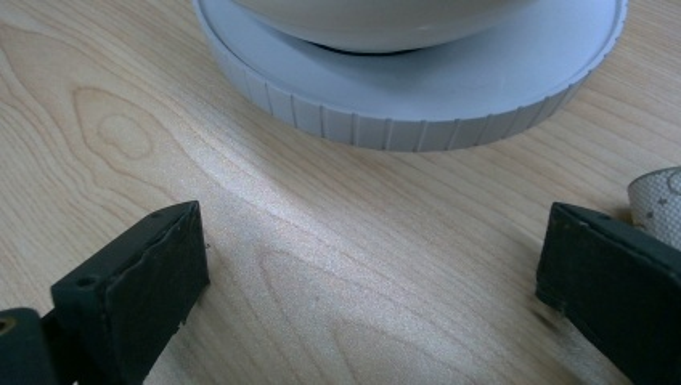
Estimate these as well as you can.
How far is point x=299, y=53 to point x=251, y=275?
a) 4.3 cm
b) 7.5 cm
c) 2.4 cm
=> b
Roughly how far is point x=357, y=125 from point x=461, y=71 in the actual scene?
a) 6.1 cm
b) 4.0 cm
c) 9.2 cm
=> b
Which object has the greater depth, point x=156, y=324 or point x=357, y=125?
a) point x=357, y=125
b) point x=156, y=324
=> a
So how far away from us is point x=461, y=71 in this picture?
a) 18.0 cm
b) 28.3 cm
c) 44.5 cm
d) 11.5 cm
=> d
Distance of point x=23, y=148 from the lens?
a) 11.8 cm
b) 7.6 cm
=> a
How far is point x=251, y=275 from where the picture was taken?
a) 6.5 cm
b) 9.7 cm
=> b
